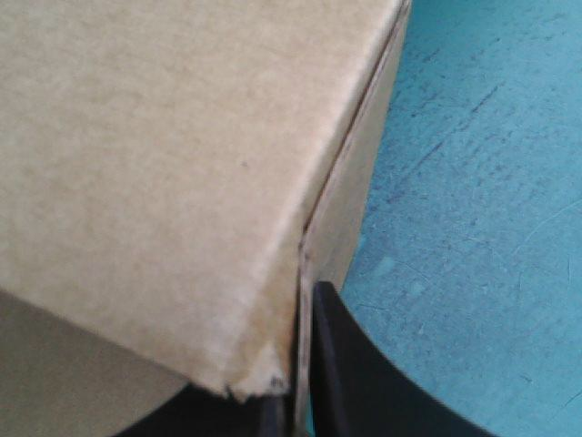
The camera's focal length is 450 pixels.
Prompt: Not the pixel distance, the real one: how far is the spot at pixel (245,158) from the spot at pixel (178,259) in centimeters? Format: JSON
Response: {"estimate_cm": 2.4}

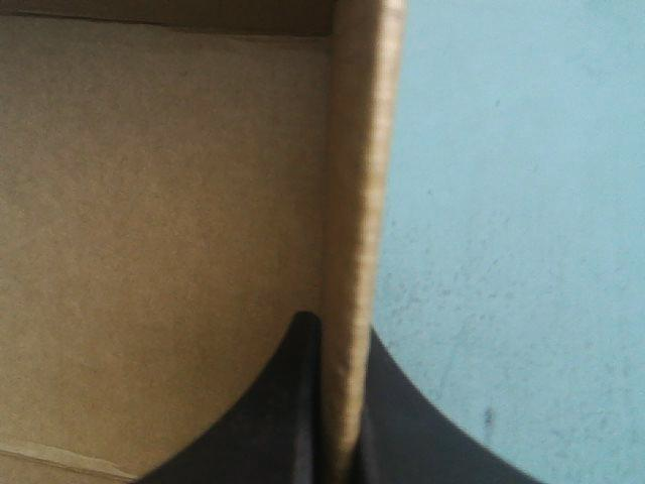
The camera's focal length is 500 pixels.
Prompt: Not the pixel distance, the real one: how far is the spot at pixel (187,458) from the spot at pixel (433,389) in centimeters? Format: JSON
Response: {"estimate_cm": 26.3}

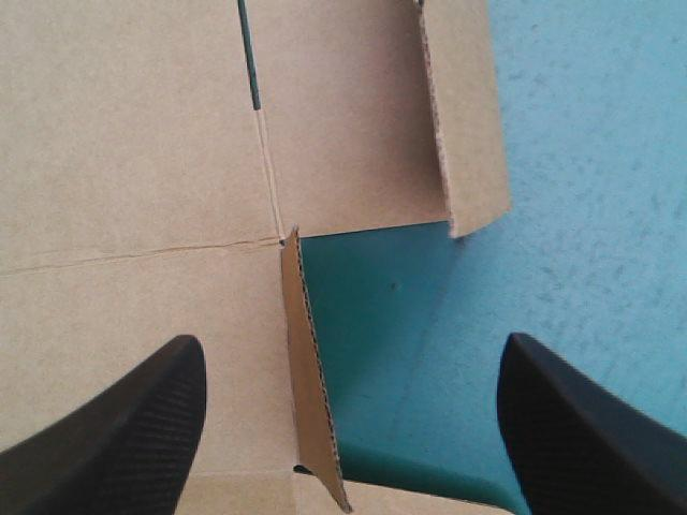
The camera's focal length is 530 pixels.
Prompt: Not the pixel distance, the real one: how far is the spot at pixel (611,347) from the spot at pixel (349,218) in centimeters? Format: JSON
Response: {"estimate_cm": 12.7}

